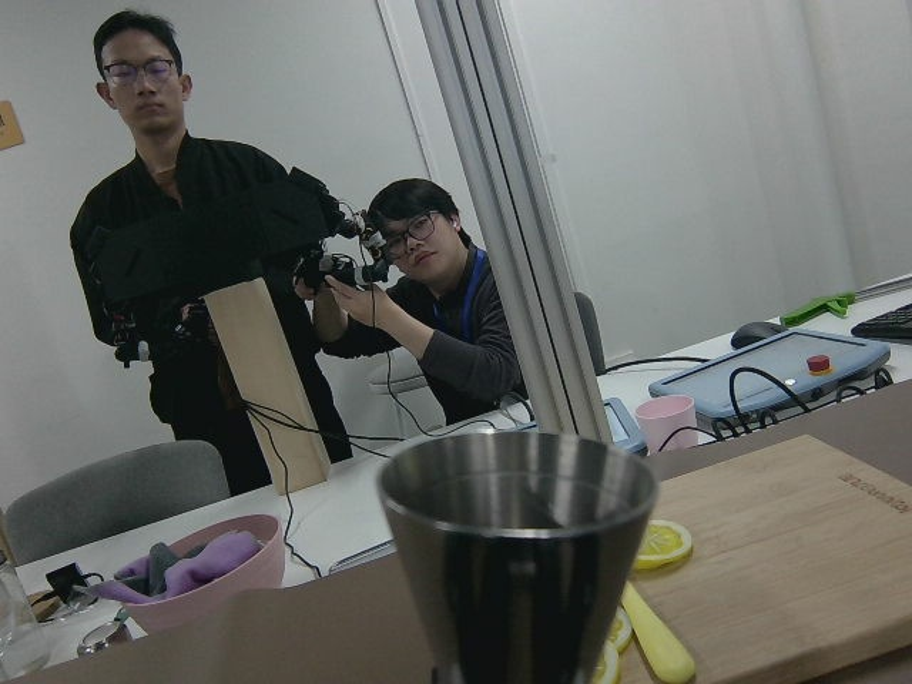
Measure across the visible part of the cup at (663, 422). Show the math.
Real size ≈ 6.8 cm
Edge pixels: (639, 427), (694, 418)
Apparent size = √((694 - 639)² + (427 - 418)²) = 56 px
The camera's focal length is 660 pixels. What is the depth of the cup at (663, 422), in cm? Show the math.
Depth = focal length · real size / apparent size = 660 · 6.8 / 56 = 80.1 cm
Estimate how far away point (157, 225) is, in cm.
113.1
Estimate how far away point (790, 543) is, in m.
0.443
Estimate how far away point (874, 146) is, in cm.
214.5
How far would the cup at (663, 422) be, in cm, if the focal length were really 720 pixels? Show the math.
Depth = focal length · real size / apparent size = 720 · 6.8 / 56 = 87.4 cm
